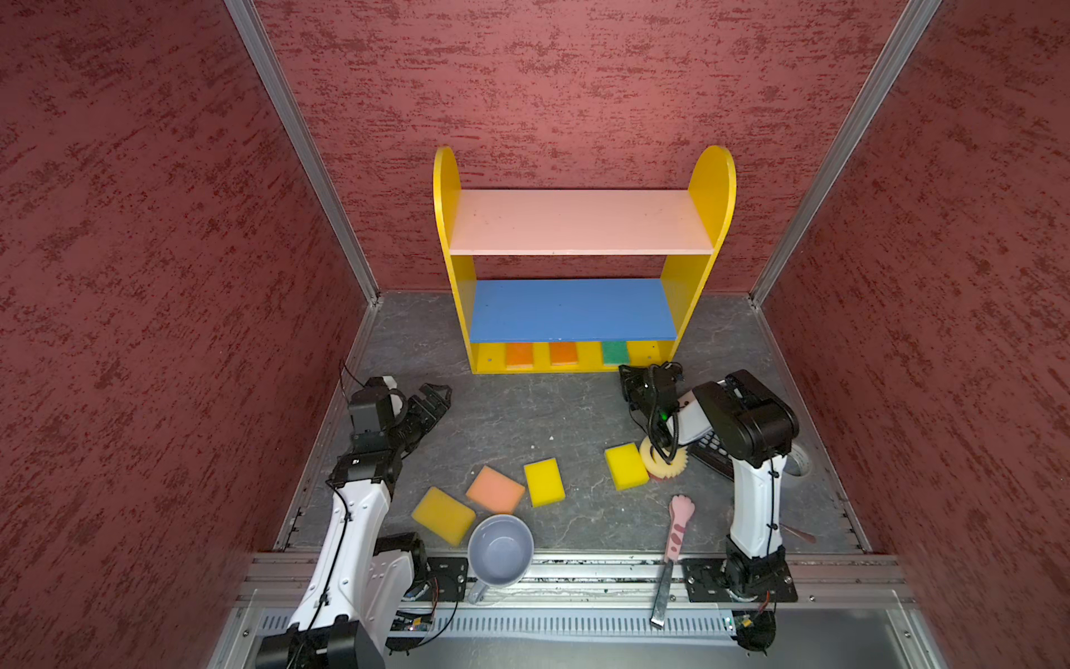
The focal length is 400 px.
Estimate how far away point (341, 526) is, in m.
0.495
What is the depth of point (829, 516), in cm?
84.1
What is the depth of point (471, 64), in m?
0.788
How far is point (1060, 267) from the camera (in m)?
0.536
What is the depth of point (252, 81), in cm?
77.4
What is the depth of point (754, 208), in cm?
104.6
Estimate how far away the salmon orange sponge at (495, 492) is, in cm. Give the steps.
Edges: (472, 479), (518, 505)
True span ≈ 11.0 cm
Span in the image = √((518 - 472)² + (505 - 479)²) = 53 px
Distance = focal length · true span / span in the image = 400 · 11.0 / 53 = 83.0 cm
